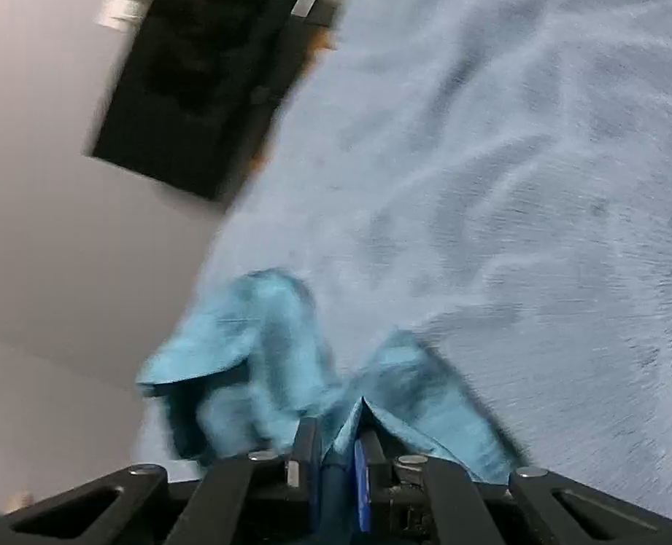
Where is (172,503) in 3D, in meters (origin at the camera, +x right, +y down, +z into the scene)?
(-0.027, 0.038, 0.082)

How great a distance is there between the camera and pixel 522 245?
273 mm

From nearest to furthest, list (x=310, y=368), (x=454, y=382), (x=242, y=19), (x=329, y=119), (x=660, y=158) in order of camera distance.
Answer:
(x=660, y=158)
(x=454, y=382)
(x=310, y=368)
(x=329, y=119)
(x=242, y=19)

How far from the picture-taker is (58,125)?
180.9cm

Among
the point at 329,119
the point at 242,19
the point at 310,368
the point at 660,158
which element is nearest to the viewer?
the point at 660,158

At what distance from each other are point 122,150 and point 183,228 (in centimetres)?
42.1

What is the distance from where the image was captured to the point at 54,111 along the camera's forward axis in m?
1.778

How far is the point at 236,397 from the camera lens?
0.557 meters

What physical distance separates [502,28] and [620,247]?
22.4cm

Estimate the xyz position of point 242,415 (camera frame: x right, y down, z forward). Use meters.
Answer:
(-0.098, 0.150, 0.549)

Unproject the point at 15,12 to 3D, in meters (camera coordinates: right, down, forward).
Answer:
(-1.177, -0.982, 1.577)

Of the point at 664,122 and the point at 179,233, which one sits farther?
the point at 179,233

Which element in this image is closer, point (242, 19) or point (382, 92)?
point (382, 92)

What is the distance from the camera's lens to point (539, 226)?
26.4cm

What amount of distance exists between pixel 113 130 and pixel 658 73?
6.015 feet

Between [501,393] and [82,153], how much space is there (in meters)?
1.998

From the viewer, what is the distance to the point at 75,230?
2.017 meters

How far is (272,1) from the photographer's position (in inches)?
64.20

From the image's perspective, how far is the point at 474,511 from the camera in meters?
0.075

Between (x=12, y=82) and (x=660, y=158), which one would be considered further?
(x=12, y=82)

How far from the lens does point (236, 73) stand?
67.85 inches

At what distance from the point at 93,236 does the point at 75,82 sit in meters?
0.632

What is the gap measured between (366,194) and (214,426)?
0.296m
